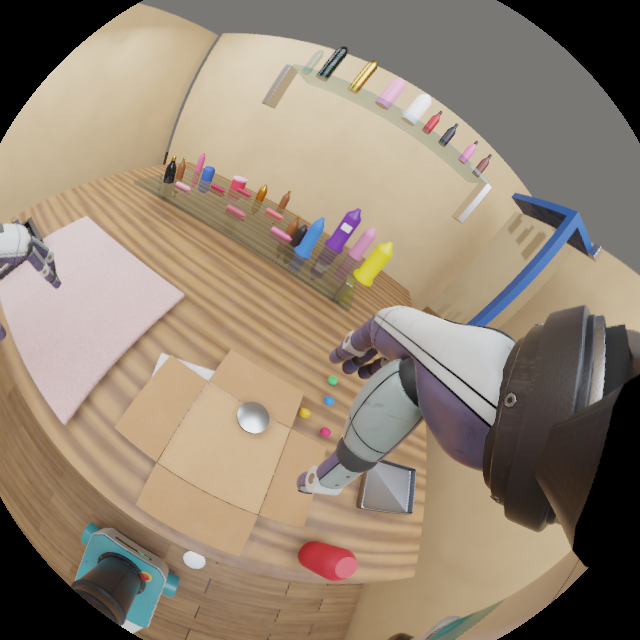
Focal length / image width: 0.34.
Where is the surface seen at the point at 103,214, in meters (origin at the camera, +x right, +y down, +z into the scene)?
(-0.835, -0.407, 0.481)

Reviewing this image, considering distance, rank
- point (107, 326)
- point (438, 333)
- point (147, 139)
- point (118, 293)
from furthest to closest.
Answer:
1. point (147, 139)
2. point (118, 293)
3. point (107, 326)
4. point (438, 333)

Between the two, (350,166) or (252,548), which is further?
(350,166)

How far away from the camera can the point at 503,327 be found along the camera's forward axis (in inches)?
39.92

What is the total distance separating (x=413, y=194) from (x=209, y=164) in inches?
58.45

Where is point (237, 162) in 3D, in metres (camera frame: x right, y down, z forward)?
(-0.587, -1.121, 1.213)

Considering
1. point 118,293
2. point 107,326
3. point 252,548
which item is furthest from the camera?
point 118,293

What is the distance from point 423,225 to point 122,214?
159.3 centimetres

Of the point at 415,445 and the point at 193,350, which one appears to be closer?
the point at 193,350

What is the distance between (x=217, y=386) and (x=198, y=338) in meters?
0.13

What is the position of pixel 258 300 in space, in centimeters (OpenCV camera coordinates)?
(-18.5, -5.9, 64.5)

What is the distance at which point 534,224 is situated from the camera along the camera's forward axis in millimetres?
544

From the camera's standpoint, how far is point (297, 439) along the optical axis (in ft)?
1.37

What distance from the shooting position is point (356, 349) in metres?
0.16

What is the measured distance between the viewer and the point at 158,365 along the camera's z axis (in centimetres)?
36.1

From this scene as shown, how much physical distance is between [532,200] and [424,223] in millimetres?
727

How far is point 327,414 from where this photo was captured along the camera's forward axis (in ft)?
1.68

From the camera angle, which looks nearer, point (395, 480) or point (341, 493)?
point (341, 493)

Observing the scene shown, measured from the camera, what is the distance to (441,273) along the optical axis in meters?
1.37

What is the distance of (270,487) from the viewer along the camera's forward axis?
0.32 meters

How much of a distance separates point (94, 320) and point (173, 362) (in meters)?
0.23

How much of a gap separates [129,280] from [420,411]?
2.144 feet

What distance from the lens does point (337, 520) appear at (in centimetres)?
33.1
